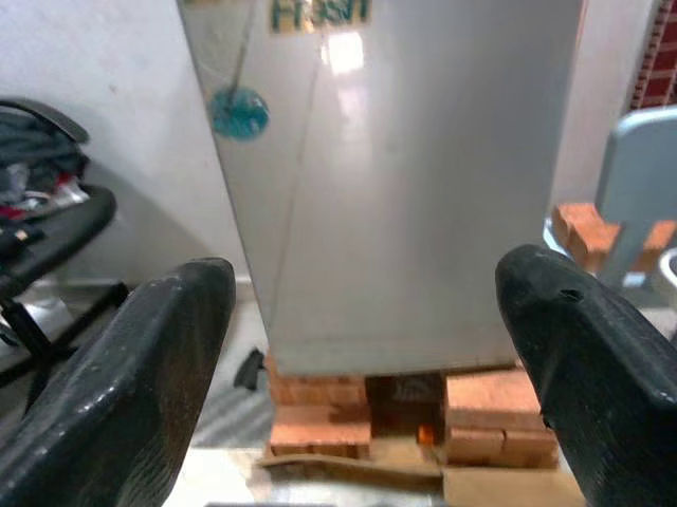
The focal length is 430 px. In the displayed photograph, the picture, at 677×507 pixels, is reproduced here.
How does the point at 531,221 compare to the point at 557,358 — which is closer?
the point at 557,358

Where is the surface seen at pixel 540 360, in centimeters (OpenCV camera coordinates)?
(3.8, 2.1, 8.2)

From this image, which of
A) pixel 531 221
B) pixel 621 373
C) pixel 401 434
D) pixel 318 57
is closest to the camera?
pixel 621 373

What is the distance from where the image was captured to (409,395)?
984 mm

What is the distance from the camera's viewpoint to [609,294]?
0.251ft

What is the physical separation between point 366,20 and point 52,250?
0.776m

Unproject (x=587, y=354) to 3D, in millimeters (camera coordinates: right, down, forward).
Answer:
(39, 16, 67)

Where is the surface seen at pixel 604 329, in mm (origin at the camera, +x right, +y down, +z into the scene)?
(40, 12, 65)

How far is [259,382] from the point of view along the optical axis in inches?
43.01

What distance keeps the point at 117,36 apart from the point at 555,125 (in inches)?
36.10

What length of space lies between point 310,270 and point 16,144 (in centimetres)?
73.1

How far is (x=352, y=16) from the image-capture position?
47.1 cm

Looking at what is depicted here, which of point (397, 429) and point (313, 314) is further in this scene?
point (397, 429)

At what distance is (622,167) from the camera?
0.627 metres

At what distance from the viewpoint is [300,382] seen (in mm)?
907

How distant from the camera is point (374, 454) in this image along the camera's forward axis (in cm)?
87.8

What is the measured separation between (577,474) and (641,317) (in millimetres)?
33

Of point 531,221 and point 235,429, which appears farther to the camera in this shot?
point 235,429

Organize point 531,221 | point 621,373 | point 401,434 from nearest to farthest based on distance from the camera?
point 621,373
point 531,221
point 401,434

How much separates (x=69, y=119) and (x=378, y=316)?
0.851 meters

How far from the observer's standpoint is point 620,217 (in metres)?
0.683

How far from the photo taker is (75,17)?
3.027 feet

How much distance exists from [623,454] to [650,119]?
687mm
